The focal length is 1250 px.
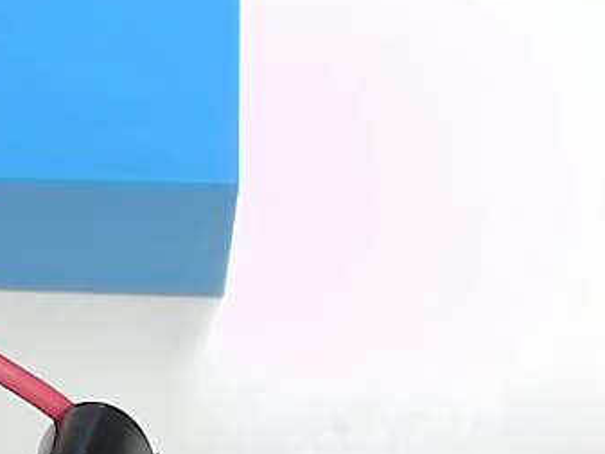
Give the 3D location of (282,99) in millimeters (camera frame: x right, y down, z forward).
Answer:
(-4, -28, 274)

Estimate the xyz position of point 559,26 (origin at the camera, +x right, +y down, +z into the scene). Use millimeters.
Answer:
(63, -48, 292)

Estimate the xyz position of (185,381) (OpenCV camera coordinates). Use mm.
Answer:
(-23, 31, 245)

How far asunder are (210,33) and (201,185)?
2.8 centimetres

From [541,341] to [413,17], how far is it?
0.273 feet

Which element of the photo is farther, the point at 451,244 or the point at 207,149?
the point at 451,244

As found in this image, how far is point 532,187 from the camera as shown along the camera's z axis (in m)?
0.273

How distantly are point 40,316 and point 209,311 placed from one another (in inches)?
1.35

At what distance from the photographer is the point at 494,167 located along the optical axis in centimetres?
27.4

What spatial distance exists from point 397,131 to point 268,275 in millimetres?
45

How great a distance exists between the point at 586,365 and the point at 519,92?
2.63 inches

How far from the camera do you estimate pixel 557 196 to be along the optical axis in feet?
0.895

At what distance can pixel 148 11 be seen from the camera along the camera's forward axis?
21.3 centimetres

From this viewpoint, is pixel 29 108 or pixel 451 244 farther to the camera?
pixel 451 244

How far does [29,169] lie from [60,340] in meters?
0.057

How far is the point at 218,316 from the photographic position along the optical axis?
0.251 m

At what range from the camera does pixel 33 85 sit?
204 mm

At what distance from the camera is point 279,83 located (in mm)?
275

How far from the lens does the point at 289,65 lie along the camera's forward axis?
27.8cm

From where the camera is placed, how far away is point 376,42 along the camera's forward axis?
0.283 meters
